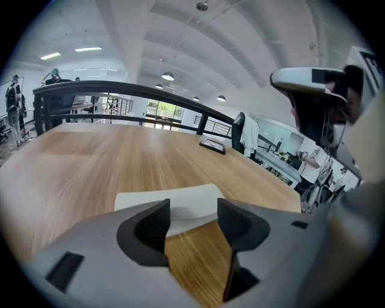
what is the distance from camera to the surface at <184, 143> minus the distance to the surface at <111, 167>
Round it.
Answer:
0.30 m.
Give the 3D distance separating the surface at <152, 177> and the surface at <170, 136>. Round it.
Answer:
0.37 m.
So how far away from us is the surface at <170, 136> in this picture? Round it.
Answer:
0.51 m.
Give me the range from the camera to the surface at <216, 82>. Round it.
Answer:
4.47 m.
If you measured straight from the surface at <111, 167> to the surface at <184, 143> with a ruler, what would you get? Round it.
Answer:
0.34 m.
